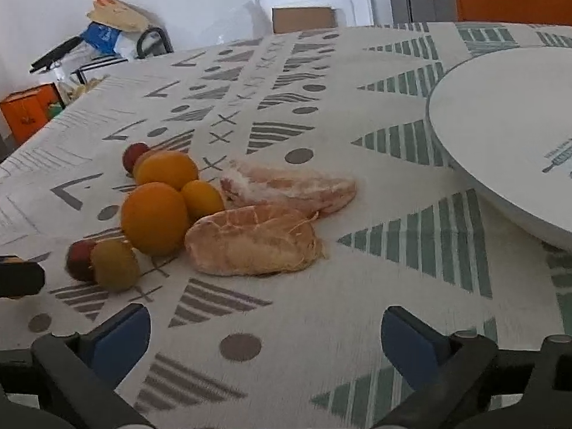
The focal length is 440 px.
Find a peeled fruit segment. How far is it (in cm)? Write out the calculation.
Pixel: (246, 182)
Endpoints: (220, 179), (351, 200)
Span in the image = √((351 - 220)² + (200 - 179)²) = 133 px
True span ≈ 7.9 cm
Depth = focal length × true span / span in the image = 440 × 7.9 / 133 = 26.1 cm
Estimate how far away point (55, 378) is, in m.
0.069
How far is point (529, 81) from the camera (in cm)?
25.3
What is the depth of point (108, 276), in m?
0.221
